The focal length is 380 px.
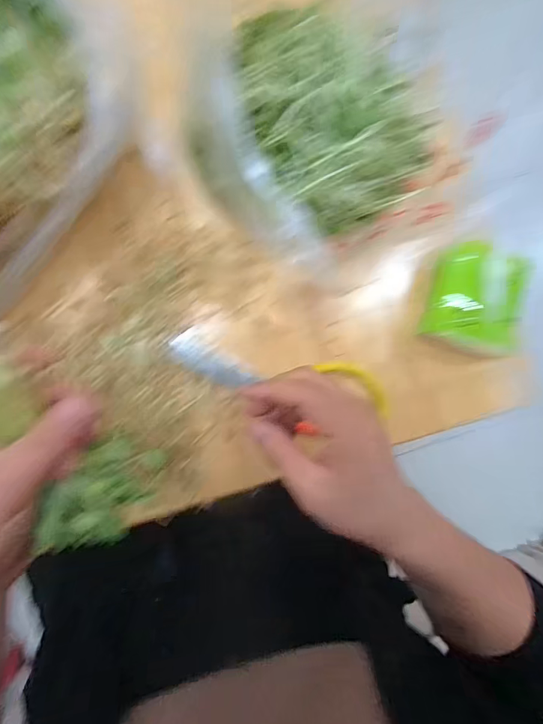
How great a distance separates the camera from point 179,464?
0.364 metres

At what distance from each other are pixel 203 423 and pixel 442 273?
0.901 ft

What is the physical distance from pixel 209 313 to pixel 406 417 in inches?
9.20

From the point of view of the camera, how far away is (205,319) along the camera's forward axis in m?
0.379

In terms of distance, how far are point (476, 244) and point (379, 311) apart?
103mm

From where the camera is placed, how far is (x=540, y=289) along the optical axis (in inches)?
46.42

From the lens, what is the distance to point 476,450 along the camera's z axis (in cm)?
136.9

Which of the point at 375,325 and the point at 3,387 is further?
the point at 375,325

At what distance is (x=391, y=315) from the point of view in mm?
394

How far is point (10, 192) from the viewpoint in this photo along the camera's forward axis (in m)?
0.270

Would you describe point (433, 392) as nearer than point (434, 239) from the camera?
No

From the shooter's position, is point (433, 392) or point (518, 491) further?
point (518, 491)

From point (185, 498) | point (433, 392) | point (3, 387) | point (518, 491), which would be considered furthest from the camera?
point (518, 491)

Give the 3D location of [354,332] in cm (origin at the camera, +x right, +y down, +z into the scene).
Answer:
(8.5, -3.1, 39.8)

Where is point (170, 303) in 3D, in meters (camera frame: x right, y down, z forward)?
(-0.100, -0.058, 0.371)

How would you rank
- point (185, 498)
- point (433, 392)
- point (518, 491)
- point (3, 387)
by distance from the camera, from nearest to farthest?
point (3, 387) < point (185, 498) < point (433, 392) < point (518, 491)

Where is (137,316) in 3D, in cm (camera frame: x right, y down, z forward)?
(-13.0, -4.4, 36.3)

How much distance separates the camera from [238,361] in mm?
382

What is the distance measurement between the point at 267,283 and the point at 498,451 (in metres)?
1.236

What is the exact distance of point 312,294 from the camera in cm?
39.3

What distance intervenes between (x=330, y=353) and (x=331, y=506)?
187 mm

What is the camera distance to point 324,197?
1.132 feet

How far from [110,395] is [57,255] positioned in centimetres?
15.0
